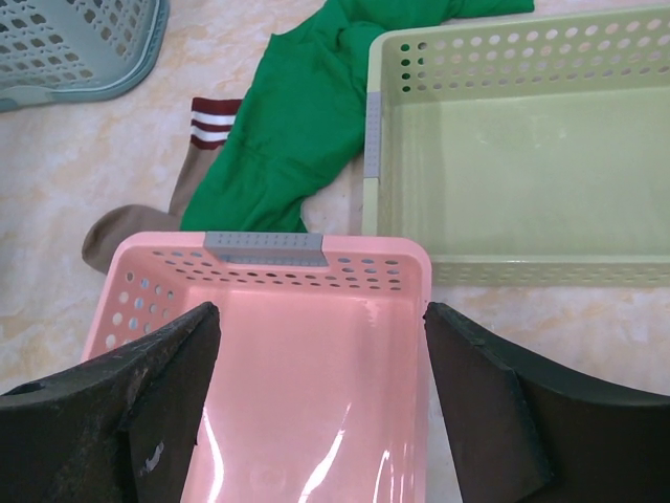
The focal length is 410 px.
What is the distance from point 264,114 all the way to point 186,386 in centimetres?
37.1

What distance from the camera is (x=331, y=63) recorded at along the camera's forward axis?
1.273 ft

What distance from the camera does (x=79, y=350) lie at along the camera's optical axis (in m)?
0.39

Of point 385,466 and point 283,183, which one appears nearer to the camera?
point 385,466

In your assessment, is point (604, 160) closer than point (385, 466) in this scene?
No

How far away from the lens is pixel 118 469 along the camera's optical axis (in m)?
0.08

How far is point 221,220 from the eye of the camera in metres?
0.38

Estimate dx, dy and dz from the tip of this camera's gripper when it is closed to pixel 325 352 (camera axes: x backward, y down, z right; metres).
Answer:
(-0.163, 0.054, -0.004)

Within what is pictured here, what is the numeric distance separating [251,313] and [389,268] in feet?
0.43

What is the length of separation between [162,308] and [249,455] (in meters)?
0.13

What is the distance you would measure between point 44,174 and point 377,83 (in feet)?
1.35

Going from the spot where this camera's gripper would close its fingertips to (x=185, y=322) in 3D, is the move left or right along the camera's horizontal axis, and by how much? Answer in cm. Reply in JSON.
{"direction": "left", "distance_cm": 4.0}

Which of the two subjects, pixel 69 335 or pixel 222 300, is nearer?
pixel 222 300

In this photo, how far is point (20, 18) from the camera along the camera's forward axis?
419 millimetres

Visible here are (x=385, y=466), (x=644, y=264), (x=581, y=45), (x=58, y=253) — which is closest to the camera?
(x=644, y=264)

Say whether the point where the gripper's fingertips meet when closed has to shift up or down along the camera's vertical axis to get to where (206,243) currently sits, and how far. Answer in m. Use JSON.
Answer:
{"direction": "up", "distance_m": 0.027}

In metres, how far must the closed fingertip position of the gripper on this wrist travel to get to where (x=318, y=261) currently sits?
0.12

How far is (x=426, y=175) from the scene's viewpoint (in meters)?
0.38

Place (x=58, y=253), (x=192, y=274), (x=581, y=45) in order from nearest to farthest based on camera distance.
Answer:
1. (x=192, y=274)
2. (x=581, y=45)
3. (x=58, y=253)

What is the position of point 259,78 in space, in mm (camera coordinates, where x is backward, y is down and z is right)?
(-454, -197, -84)

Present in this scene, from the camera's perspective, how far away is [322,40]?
0.39 metres

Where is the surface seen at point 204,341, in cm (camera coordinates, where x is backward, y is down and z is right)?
(-13.0, 2.7, -4.1)

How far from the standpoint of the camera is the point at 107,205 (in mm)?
445

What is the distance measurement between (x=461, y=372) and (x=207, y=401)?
25.7 cm

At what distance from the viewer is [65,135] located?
49.8 centimetres

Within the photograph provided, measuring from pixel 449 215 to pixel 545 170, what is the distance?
3.72 inches

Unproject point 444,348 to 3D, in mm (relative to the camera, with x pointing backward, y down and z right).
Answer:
(-127, 29, 34)
